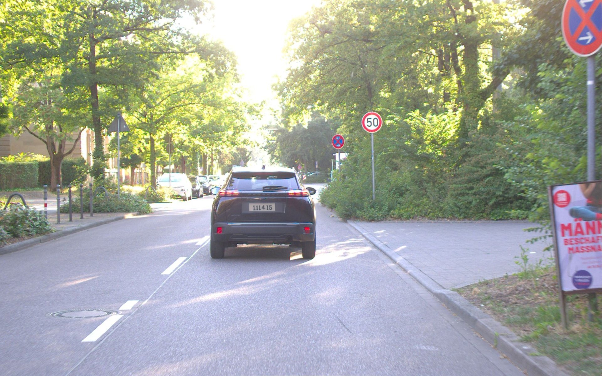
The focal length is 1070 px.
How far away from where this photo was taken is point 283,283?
14460 millimetres

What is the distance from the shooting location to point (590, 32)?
28.6 feet

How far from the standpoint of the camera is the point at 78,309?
12.0 metres

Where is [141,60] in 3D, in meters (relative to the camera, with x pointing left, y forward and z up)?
(5.64, 38.60, 4.44)

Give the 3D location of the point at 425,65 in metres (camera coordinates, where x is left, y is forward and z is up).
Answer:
(-4.96, 42.06, 4.61)

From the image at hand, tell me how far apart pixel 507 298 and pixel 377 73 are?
113ft

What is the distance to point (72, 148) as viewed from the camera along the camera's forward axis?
75703 mm

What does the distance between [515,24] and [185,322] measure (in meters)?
24.3

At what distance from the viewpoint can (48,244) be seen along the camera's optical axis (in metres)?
22.4

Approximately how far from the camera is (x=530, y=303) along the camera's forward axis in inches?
430

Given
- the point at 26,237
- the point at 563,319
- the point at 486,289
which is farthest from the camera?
the point at 26,237

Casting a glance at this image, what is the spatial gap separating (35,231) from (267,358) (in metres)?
15.5

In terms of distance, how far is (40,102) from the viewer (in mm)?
71290

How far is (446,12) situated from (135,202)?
13049 millimetres

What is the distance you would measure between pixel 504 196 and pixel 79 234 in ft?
35.1

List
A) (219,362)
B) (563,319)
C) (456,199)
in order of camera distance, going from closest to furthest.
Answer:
(219,362) → (563,319) → (456,199)

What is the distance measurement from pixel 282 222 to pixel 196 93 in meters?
39.2

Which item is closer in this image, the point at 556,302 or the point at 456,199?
the point at 556,302

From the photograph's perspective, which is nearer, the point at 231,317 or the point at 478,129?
the point at 231,317

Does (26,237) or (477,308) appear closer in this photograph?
(477,308)

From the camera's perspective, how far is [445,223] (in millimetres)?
26184

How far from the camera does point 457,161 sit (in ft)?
104

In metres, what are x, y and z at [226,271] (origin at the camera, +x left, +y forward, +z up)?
(1.08, 15.97, -1.29)
